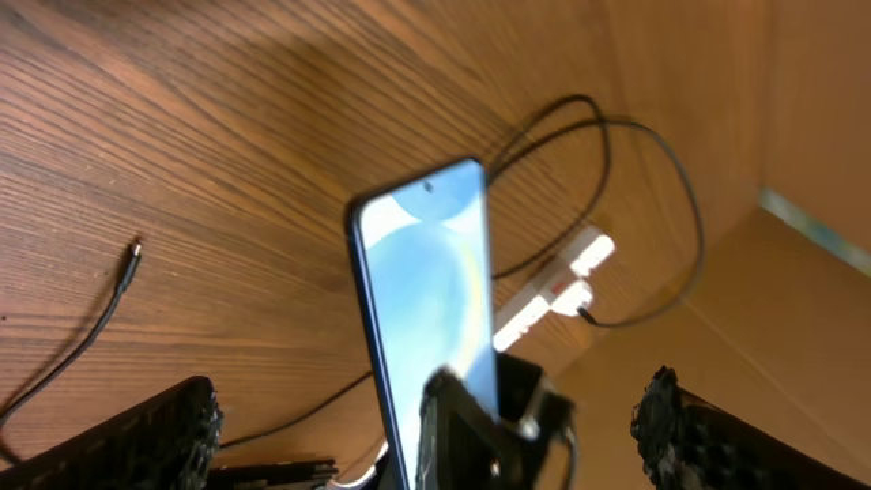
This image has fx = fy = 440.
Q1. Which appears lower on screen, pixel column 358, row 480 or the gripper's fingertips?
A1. pixel column 358, row 480

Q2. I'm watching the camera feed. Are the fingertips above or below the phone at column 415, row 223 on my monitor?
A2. below

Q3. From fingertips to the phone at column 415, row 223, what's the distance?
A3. approximately 3.5 in

